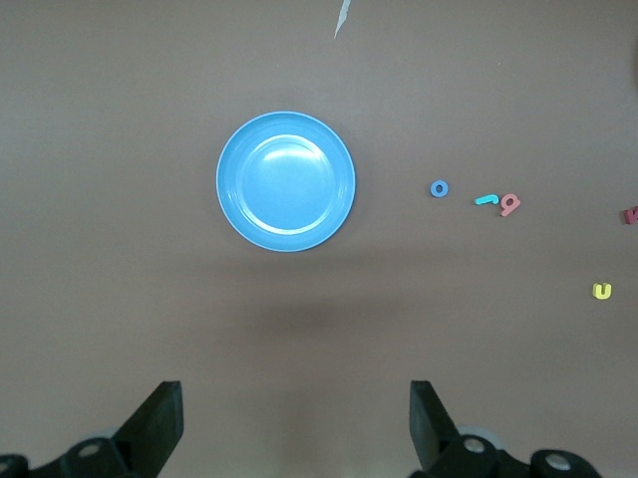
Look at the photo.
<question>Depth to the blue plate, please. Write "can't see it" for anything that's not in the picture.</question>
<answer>Approx. 0.565 m.</answer>
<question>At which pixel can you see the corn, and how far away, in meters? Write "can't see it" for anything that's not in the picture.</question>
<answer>can't see it</answer>
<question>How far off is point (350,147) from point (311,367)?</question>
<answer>Approx. 0.350 m.</answer>
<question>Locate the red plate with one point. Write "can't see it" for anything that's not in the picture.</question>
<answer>can't see it</answer>
